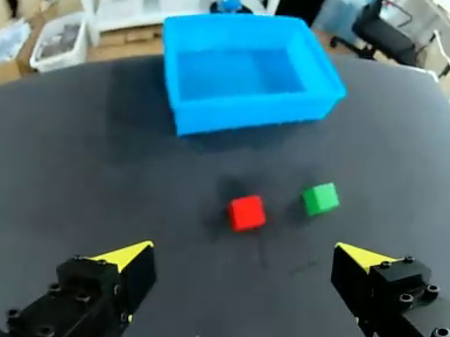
If someone behind the camera can't find the red cube at [247, 209], should I say check to the left or right of the green cube at [320, 199]? left
The arm sets a ruler down so it separates the green cube at [320, 199] from the red cube at [247, 209]. Which side of the ruler is the green cube at [320, 199] on in the image, right or left? right
Should I tell someone to clear more table space for the red cube at [247, 209] than for the blue plastic box at [239, 69]? no
